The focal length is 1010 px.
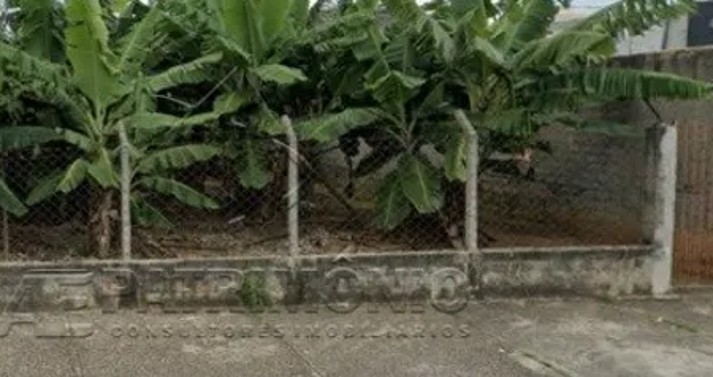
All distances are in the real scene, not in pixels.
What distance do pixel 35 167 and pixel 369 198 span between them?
3796 millimetres

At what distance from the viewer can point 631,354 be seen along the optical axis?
8672mm

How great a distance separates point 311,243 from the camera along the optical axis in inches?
430

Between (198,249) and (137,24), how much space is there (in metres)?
2.61

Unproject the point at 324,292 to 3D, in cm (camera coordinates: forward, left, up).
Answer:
(984, 32, -100)

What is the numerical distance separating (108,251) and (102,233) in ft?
0.65

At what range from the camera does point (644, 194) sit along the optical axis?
11.0 m

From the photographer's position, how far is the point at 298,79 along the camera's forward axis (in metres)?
10.5

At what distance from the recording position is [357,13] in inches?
447

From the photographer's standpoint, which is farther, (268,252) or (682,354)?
(268,252)

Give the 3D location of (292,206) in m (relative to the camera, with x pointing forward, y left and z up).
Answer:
(9.78, 0.62, -0.18)

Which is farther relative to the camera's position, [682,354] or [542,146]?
[542,146]

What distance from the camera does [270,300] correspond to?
9750 millimetres

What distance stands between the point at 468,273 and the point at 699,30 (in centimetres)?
1387

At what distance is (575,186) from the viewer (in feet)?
41.8

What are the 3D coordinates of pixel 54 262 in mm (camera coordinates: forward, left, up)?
(9484, 2894, -708)

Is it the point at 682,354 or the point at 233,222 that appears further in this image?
the point at 233,222

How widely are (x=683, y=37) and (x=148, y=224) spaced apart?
605 inches

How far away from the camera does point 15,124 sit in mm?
10312

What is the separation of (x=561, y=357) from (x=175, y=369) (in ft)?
10.3

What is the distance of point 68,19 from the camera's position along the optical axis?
30.7 feet
